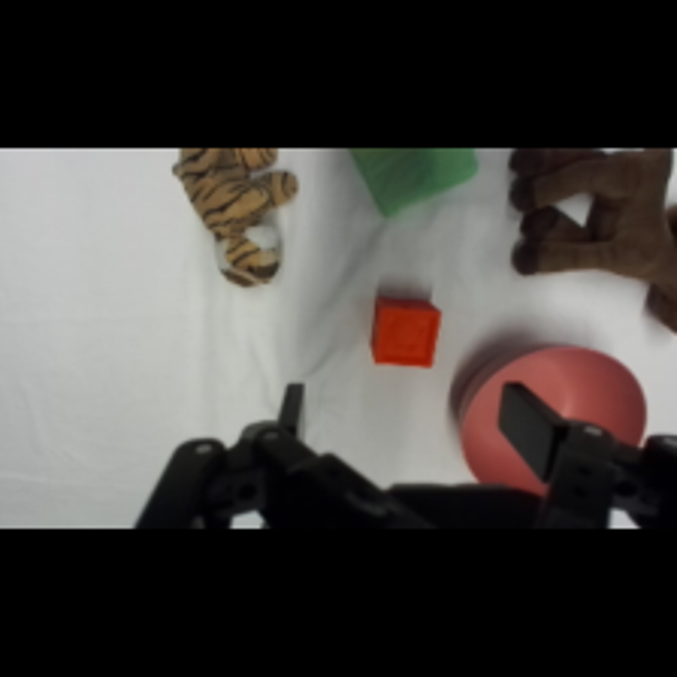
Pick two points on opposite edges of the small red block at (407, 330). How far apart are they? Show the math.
True size ≈ 6.3 cm
Edge pixels: (372, 326), (438, 335)
Size in pixels = √((438 - 372)² + (335 - 326)²) = 67 px
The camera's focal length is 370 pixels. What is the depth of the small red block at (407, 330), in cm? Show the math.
Depth = focal length × true size / size in pixels = 370 × 6.3 / 67 = 34.8 cm
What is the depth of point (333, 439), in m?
0.437
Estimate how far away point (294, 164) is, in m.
0.348
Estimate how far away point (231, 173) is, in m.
0.312
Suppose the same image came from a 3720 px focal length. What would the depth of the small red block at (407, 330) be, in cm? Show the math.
Depth = focal length × true size / size in pixels = 3720 × 6.3 / 67 = 349.8 cm
